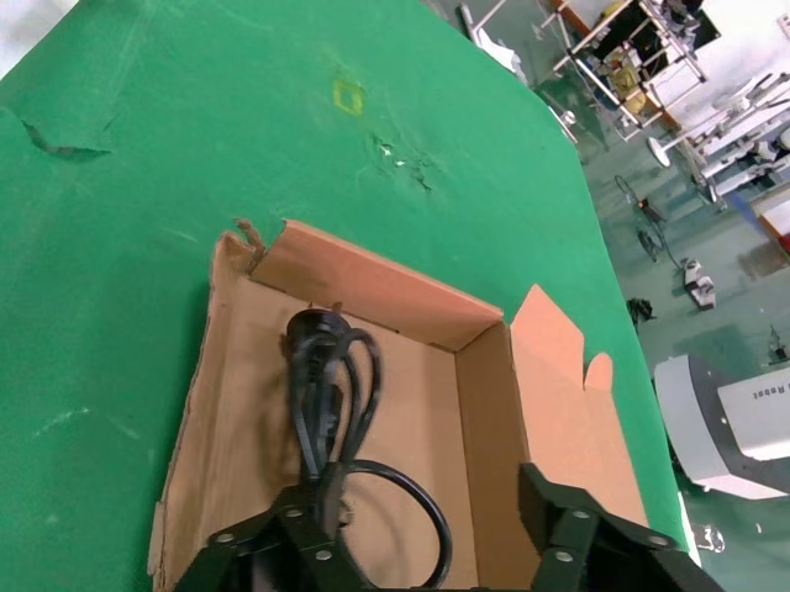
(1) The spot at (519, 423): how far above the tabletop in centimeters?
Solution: 4.8 cm
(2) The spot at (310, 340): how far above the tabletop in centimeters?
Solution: 3.3 cm
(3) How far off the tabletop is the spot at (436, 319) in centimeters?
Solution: 2.8 cm
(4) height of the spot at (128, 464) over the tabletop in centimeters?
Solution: 0.0 cm
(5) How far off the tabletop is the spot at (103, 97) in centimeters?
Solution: 2.0 cm
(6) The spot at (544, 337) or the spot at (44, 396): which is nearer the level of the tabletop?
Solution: The spot at (44, 396)
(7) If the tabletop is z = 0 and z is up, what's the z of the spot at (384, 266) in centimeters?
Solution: 5.4 cm
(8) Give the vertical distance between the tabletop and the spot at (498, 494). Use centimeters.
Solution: 2.4 cm
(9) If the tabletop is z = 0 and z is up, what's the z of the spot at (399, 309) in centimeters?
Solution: 2.4 cm
